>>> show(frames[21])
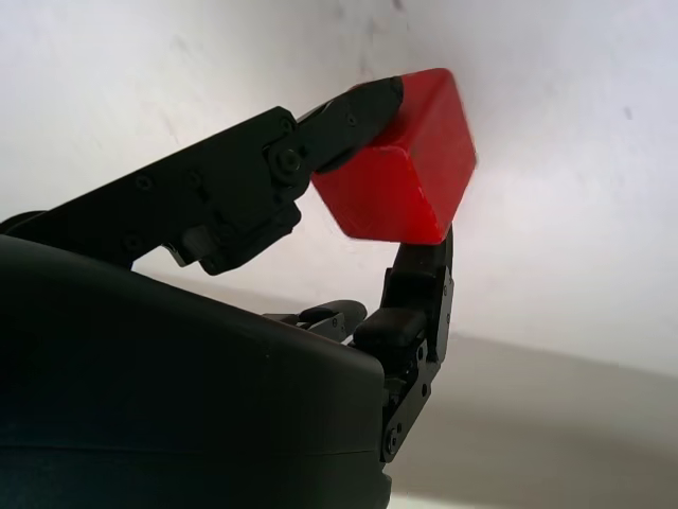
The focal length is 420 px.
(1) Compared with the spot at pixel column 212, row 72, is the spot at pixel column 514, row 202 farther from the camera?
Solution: Yes.
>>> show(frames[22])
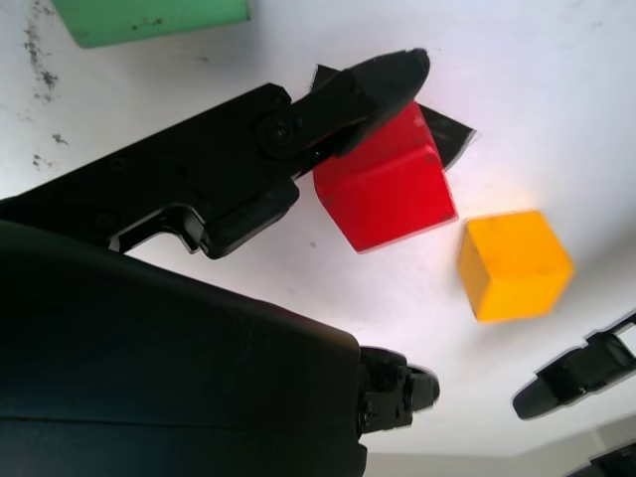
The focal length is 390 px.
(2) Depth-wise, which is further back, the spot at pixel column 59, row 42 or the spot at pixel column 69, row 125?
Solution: The spot at pixel column 69, row 125.
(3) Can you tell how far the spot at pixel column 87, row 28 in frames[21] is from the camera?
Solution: Approx. 0.238 meters.
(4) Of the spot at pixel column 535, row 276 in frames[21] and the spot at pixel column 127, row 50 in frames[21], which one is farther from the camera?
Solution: The spot at pixel column 535, row 276 in frames[21].
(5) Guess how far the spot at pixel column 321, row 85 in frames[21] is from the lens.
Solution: Approx. 0.250 meters.
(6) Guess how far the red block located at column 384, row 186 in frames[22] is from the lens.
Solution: Approx. 0.152 meters.
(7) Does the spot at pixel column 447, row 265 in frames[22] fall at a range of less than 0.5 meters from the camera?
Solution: Yes.
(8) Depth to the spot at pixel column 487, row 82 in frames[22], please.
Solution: Approx. 0.175 meters.
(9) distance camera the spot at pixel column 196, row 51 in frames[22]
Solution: Approx. 0.155 meters.
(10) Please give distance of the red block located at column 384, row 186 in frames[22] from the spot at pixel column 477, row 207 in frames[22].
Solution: Approx. 0.110 meters.
